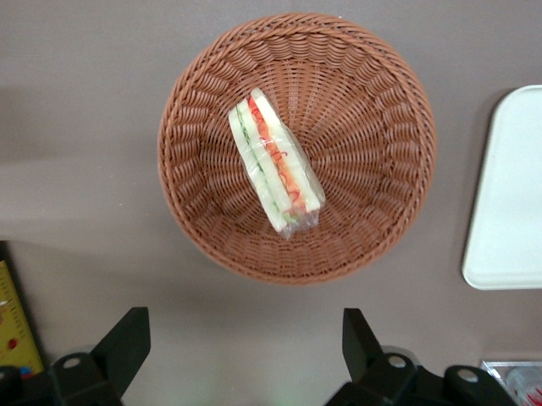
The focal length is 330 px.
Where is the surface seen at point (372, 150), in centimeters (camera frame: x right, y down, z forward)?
(11.5, -6.6, 38.1)

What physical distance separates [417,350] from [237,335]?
0.924 feet

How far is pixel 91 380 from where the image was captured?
3.72 inches

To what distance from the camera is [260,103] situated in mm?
324

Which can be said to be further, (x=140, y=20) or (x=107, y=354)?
(x=140, y=20)

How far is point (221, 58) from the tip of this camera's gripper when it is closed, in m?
0.246

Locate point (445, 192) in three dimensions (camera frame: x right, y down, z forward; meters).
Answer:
(0.218, -0.019, 0.413)

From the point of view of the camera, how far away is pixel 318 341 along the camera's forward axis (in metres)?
0.506

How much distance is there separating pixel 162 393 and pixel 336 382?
295 mm

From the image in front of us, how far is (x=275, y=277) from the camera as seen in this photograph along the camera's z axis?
0.399m

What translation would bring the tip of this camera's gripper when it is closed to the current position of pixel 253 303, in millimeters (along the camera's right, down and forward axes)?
(-17, 88, 317)

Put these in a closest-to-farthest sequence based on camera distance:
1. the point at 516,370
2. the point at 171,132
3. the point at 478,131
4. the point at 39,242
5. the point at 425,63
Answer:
1. the point at 171,132
2. the point at 425,63
3. the point at 478,131
4. the point at 39,242
5. the point at 516,370

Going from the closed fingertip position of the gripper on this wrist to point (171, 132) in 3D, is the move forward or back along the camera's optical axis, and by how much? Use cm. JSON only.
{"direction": "forward", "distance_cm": 17.1}

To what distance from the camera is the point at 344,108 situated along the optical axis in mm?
364

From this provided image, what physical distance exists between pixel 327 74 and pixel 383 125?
8.5 cm

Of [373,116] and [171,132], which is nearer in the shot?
[171,132]

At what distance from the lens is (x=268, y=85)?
360 millimetres

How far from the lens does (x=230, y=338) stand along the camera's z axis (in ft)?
1.662

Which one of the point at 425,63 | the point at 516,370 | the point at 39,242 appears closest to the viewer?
the point at 425,63

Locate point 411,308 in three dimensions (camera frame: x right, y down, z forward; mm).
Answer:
(202, 148, 479)

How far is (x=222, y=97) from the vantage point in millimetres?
365

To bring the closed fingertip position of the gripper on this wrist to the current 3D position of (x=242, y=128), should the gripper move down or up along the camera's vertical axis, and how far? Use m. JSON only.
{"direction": "up", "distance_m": 0.131}

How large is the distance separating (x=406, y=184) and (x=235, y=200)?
19.9 cm

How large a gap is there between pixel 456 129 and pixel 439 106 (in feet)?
0.122

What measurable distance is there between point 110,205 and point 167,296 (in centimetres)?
15.3

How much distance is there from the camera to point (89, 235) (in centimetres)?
44.4
